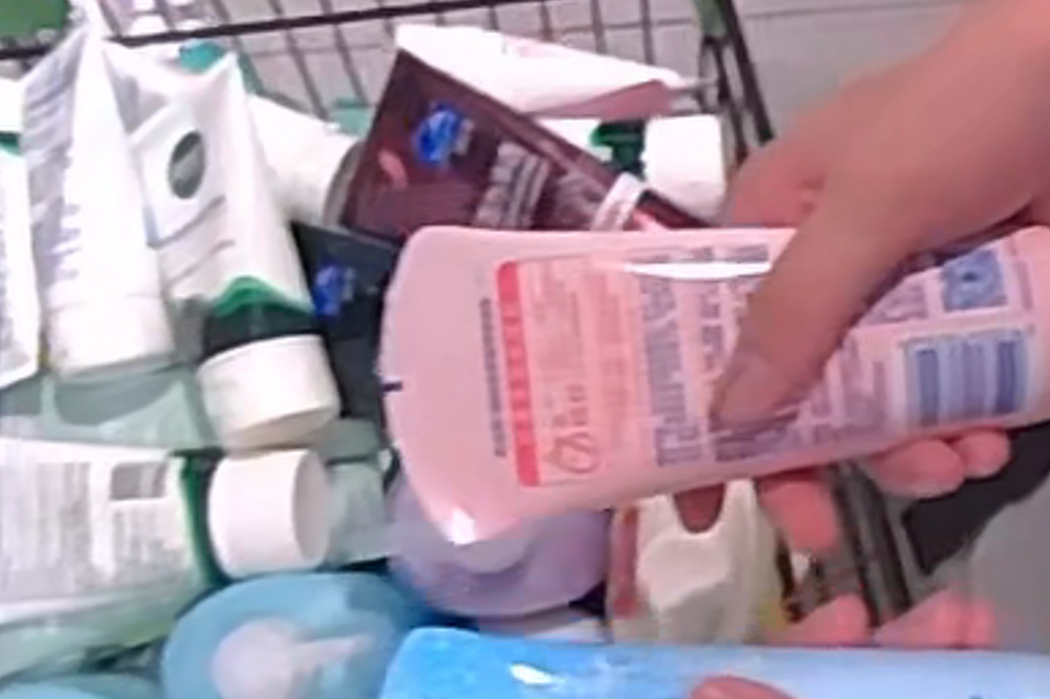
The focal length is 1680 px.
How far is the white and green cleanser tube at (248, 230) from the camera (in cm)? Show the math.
Opposite edges: (169, 65), (281, 448)
Real size ~ 15.8 cm
Size in pixels = sqrt((281 - 169)**2 + (448 - 65)**2) = 399 px
Distance from the camera = focal length * real size / size in pixels = 1680 * 15.8 / 399 = 66.5 cm
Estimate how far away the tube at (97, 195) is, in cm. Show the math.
Opposite edges: (72, 26), (128, 371)
Real size ~ 14.1 cm
Size in pixels = sqrt((128 - 72)**2 + (371 - 26)**2) = 350 px
Distance from the camera = focal length * real size / size in pixels = 1680 * 14.1 / 350 = 67.7 cm
